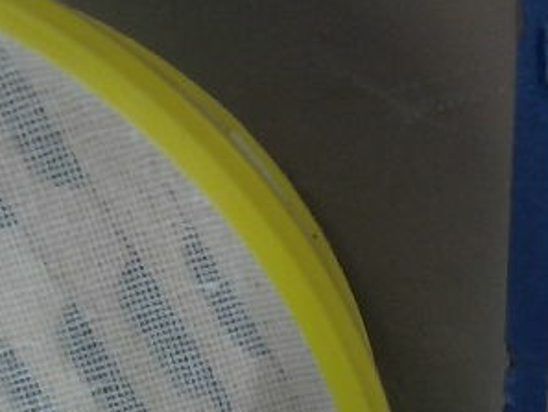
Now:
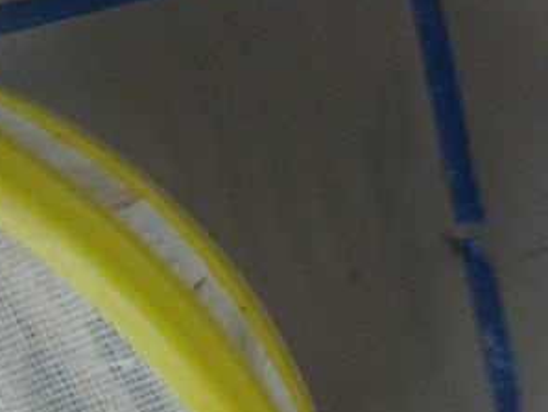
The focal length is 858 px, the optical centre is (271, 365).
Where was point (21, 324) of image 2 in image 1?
moved
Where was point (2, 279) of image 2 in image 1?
moved
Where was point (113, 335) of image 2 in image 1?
moved
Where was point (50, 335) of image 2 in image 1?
moved
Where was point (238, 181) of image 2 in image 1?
out of view
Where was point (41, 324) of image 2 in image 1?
moved
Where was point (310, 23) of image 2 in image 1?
out of view
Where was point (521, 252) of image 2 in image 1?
out of view
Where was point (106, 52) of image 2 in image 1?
out of view
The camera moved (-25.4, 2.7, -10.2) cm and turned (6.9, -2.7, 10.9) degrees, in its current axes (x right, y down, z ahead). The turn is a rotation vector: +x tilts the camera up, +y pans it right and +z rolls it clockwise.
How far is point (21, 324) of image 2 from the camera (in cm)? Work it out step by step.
In image 1: it moved, so can't triangulate
Estimated depth: about 14.2 cm
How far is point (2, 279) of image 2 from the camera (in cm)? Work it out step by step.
In image 1: it moved, so can't triangulate
Estimated depth: about 13.9 cm
